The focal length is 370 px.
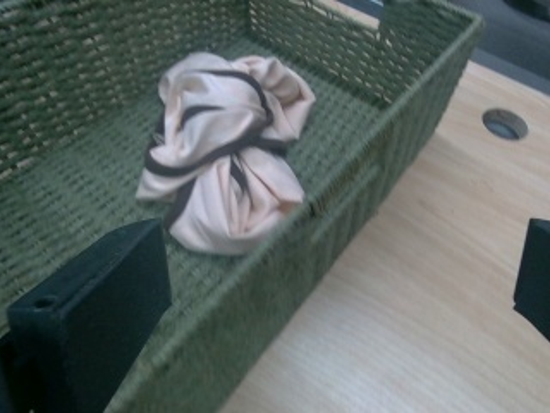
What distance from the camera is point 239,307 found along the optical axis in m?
0.171

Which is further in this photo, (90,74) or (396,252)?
(90,74)

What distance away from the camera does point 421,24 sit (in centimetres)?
31.2

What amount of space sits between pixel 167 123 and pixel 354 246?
0.192 m

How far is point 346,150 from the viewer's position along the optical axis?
0.349m

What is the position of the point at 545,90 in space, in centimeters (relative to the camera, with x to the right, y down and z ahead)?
(105.2, -45.2, 135.2)

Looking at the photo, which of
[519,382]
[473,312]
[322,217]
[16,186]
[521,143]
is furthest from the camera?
[521,143]

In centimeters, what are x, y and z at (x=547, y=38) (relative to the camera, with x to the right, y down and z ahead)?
(121.5, -75.0, 154.9)

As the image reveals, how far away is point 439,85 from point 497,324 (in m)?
0.182

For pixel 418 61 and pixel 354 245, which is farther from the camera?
pixel 418 61

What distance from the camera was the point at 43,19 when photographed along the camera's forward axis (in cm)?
28.3

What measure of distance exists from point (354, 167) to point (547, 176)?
0.261 m

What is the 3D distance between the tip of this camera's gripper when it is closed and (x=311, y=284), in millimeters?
161

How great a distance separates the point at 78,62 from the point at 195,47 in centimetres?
12.8

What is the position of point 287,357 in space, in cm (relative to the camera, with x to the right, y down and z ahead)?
(0.9, 10.1, 25.1)

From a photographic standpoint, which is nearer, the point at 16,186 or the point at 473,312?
the point at 473,312

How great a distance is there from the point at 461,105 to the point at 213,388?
37.0cm

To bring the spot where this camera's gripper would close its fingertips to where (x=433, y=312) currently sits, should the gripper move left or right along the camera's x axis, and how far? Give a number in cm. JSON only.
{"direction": "right", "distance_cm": 9.9}

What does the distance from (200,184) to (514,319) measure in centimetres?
25.4

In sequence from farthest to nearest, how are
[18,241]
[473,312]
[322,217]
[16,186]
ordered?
[16,186]
[18,241]
[473,312]
[322,217]

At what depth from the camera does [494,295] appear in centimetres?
27.3

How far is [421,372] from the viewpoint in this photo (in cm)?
24.4

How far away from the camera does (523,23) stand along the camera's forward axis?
1.613 metres

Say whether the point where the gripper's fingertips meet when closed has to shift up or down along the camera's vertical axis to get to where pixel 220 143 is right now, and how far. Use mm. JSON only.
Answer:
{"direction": "up", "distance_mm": 53}

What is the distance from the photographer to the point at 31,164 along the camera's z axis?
0.335 m

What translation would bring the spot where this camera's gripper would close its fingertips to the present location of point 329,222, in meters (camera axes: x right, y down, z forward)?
(0.013, 0.003, 0.106)

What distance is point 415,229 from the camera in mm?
305
